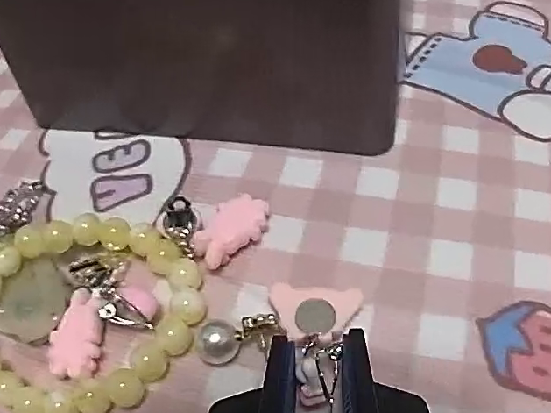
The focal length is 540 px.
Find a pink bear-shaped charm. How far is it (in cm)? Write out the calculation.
Position in the image: (237, 224)
Edge pixels: (195, 253), (267, 203)
Span in the image = √((267 - 195)² + (253 - 203)²) = 88 px
Actual span ≈ 2.5 cm
Depth = focal length × actual span / span in the image = 540 × 2.5 / 88 = 15.3 cm
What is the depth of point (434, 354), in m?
0.130
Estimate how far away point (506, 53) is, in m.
0.203
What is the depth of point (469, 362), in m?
0.127
